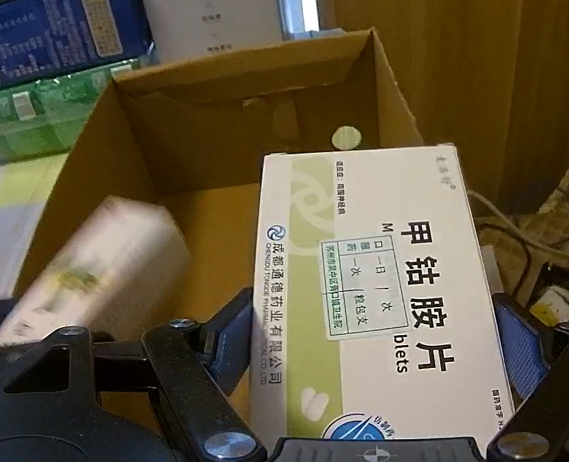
Prompt: the spot at (415, 362) or the spot at (329, 144) nearer to camera
Response: The spot at (415, 362)

Prompt: How much further away from here is the spot at (230, 26) than the spot at (426, 398) (inches)?
Response: 13.5 inches

Prompt: Does the gap between the lens and the spot at (297, 167) exceed 3 inches?
Response: Yes

Prompt: Which is closer to where the photo was taken from, the spot at (241, 22) or the spot at (333, 363)?
Response: The spot at (333, 363)

Prompt: Distance between the spot at (230, 26) and the spot at (329, 144) please
[inches]
Response: 6.2 inches

Prompt: What's the 3D distance the spot at (333, 363) to the spot at (241, 22) (inches)?
Response: 16.0 inches

